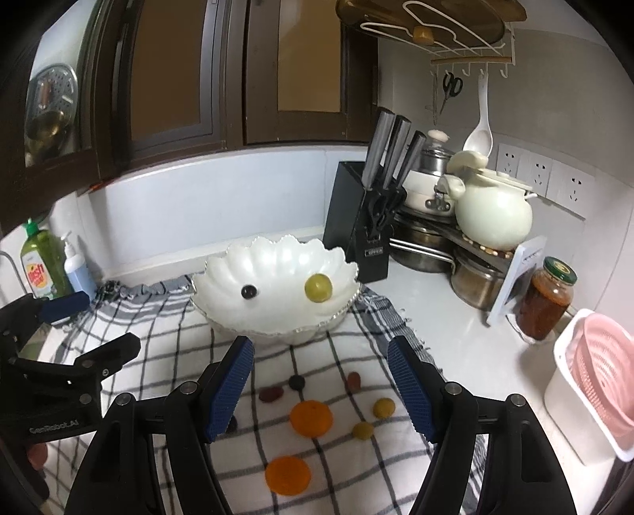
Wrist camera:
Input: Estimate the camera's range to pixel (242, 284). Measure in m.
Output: 0.466m
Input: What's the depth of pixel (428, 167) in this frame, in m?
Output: 0.448m
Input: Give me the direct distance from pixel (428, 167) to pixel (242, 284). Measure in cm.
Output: 45.4cm
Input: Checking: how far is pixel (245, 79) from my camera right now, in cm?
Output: 40.5cm
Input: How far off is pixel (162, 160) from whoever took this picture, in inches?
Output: 17.4in
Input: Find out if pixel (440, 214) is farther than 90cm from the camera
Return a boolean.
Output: false
